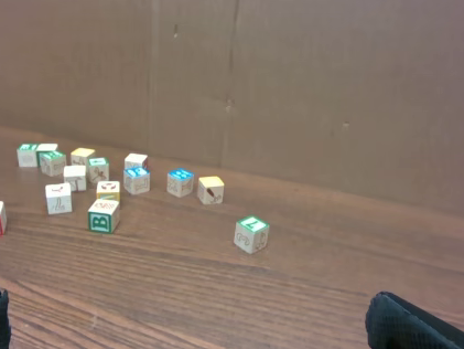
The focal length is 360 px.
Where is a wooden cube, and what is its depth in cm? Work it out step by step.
Position in the image: (58, 191)
Opposite edges: (58, 185), (59, 212)
Size in pixels = √((59 - 58)² + (212 - 185)²) = 27 px
True size ≈ 3.7 cm
Depth = focal length × true size / size in pixels = 360 × 3.7 / 27 = 49.3 cm
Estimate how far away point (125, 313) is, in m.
0.33
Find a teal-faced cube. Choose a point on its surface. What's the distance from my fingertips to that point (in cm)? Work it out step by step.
Where the fingertips would meet: pixel (195, 309), depth ≈ 9.5 cm
Teal-faced cube: pixel (181, 178), depth ≈ 53.1 cm
Forward = object depth - fingertip depth = 53.1 - 9.5 = 43.6 cm
Right of the fingertips ≈ -2.2 cm
Down from the fingertips ≈ -3.4 cm
Straight-line distance = √(forward² + right² + down²) = √(43.6² + (-2.2)² + (-3.4)²) = 43.8 cm
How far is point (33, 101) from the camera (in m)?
0.77
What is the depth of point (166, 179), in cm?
59.3
